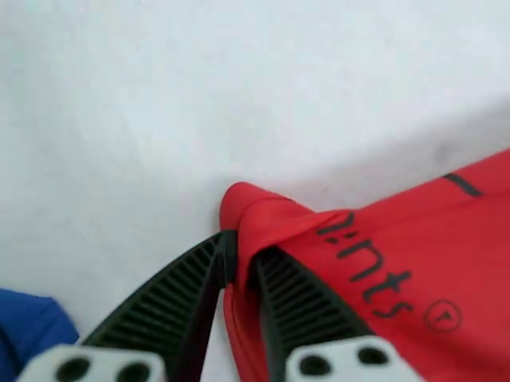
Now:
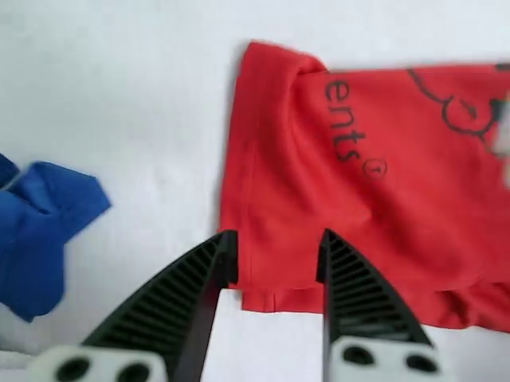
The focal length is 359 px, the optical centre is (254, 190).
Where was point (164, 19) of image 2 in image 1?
[113, 75]
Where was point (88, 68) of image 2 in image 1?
[30, 157]
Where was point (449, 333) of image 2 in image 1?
out of view
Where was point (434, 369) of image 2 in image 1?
on the gripper
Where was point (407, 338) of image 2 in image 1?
on the gripper
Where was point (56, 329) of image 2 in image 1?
out of view
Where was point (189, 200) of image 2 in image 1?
hidden
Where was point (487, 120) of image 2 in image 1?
out of view
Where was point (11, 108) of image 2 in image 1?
out of view
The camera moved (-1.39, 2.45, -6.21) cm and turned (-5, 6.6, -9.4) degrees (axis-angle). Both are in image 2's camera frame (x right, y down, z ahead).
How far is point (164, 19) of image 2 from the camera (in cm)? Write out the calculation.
In image 1: (113, 75)
Lens distortion: small
Corrected for the turn = (113, 75) rotated by (5, -6.6, 9.4) degrees = (82, 5)
Shift in x = 82 - 164 = -82 px
Pixels from centre = 82 - 254 = -172 px
Depth = (focal length × move right - pixels from centre × move ahead) / shift = (359 × (-1.39) - (-172) × (-6.21)) / (-82) = (-499.01 - 1068.12) / (-82) = -1567.13 / (-82) = 19.1 cm
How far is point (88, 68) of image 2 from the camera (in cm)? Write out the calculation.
In image 1: (30, 157)
Lens distortion: small
Corrected for the turn = (30, 157) rotated by (5, -6.6, 9.4) degrees = (-24, 77)
Shift in x = -24 - 88 = -112 px
Pixels from centre = -24 - 254 = -278 px
Depth = (focal length × move right - pixels from centre × move ahead) / shift = (359 × (-1.39) - (-278) × (-6.21)) / (-112) = (-499.01 - 1726.38) / (-112) = -2225.39 / (-112) = 19.9 cm
